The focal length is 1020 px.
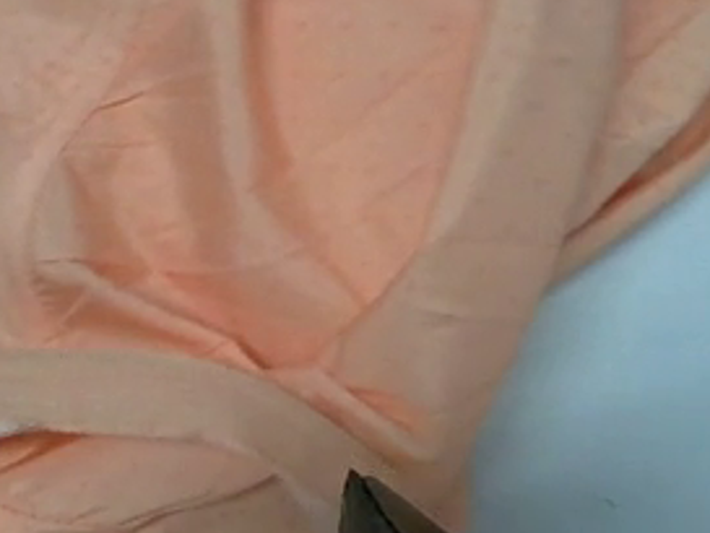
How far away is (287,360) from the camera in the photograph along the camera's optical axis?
235 mm

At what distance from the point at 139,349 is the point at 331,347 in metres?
0.054

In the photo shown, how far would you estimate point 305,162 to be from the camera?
22.6cm

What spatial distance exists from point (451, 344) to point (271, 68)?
0.240 feet

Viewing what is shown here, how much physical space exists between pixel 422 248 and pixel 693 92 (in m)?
0.069

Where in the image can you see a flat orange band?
(133, 396)

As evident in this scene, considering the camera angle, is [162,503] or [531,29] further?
[162,503]

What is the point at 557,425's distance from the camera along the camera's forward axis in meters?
0.265

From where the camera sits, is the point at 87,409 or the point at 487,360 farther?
the point at 87,409

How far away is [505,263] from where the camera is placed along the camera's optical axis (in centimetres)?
20.6

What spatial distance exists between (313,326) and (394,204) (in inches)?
1.25

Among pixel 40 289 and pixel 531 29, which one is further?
pixel 40 289

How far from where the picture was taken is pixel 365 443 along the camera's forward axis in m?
0.222

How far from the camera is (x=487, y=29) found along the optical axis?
210 millimetres

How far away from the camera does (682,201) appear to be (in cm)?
26.6

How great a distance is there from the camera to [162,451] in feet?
0.810

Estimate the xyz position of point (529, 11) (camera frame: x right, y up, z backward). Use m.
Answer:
(0.032, 0.047, -0.206)

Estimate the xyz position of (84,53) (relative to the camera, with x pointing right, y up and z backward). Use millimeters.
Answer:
(-66, 52, -247)
